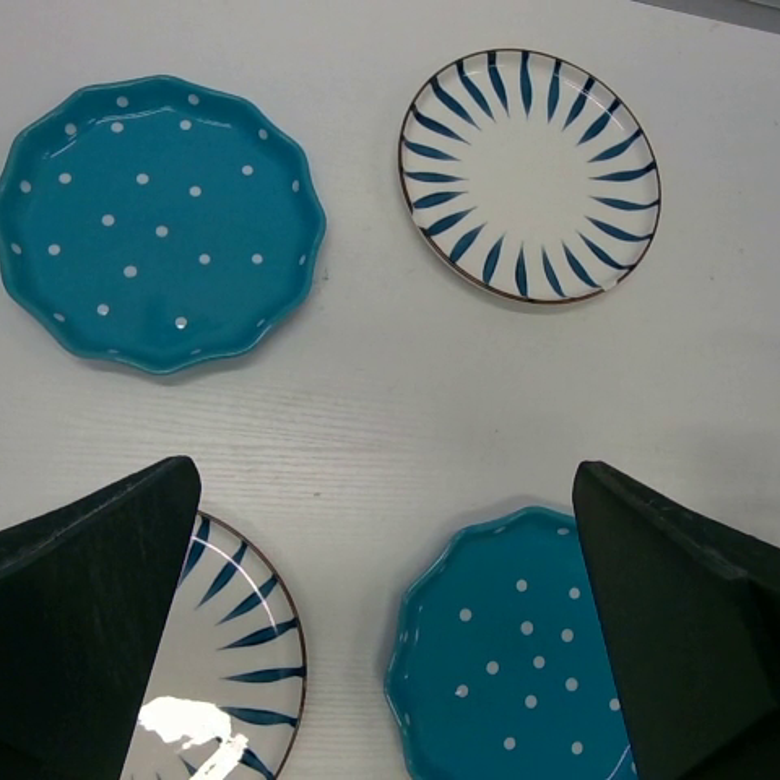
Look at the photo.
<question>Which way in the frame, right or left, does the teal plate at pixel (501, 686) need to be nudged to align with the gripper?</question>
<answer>left</answer>
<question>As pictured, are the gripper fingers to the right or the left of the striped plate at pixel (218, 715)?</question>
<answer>right</answer>
